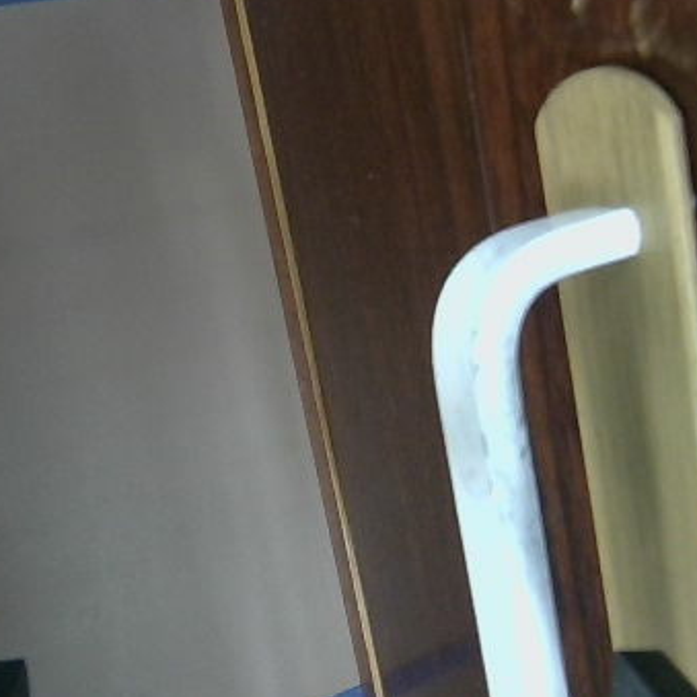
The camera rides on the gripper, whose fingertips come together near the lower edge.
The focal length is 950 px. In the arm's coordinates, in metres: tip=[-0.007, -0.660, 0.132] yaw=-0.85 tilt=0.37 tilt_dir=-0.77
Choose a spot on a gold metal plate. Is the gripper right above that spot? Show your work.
Gold metal plate: pixel (636, 455)
Where the gripper would land: (127, 496)
Error right in the picture ≈ 0.049 m
Error up in the picture ≈ 0.037 m
Picture right, in the arm's axes = (cos(yaw), sin(yaw)) = (cos(-0.85), sin(-0.85)) = (0.660, -0.751)
Picture up, in the arm's axes = (-sin(yaw), cos(yaw)) = (0.751, 0.660)
Move = error right × picture right + error up × picture up = 0.049 × (0.660, -0.751) + 0.037 × (0.751, 0.660) = (0.060, -0.012) m
Target = tip + move = (-0.007, -0.660) + (0.060, -0.012) = (0.053, -0.672) m
Distance to move = √(0.060² + (-0.012)²) = 0.061 m
Lined up (within 0.02 m)? 0.061 ≥ 0.02, so no
